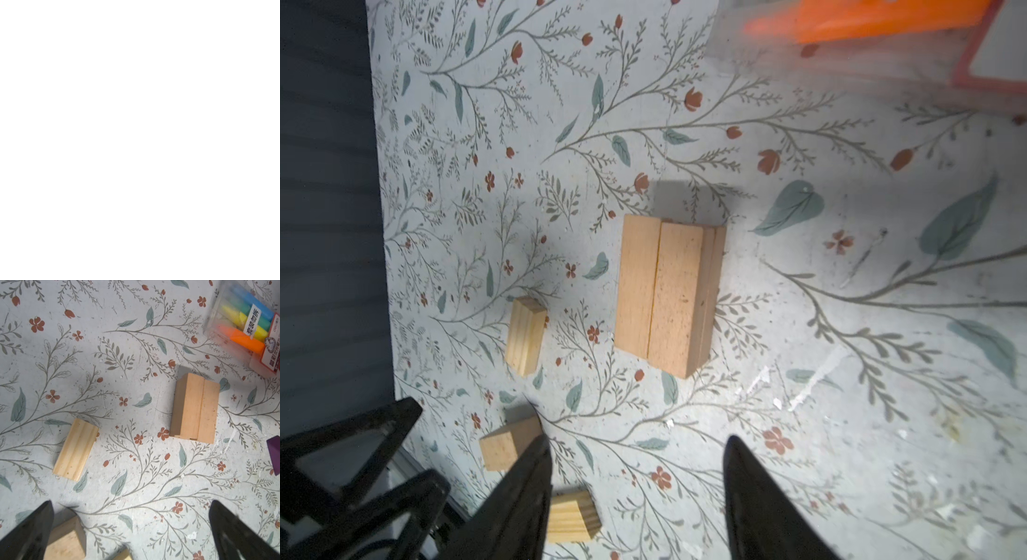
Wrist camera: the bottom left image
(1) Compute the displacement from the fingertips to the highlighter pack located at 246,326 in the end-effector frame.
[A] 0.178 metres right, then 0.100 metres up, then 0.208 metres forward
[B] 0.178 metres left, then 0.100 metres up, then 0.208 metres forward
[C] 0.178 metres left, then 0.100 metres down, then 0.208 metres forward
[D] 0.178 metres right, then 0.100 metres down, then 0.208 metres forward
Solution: [A]
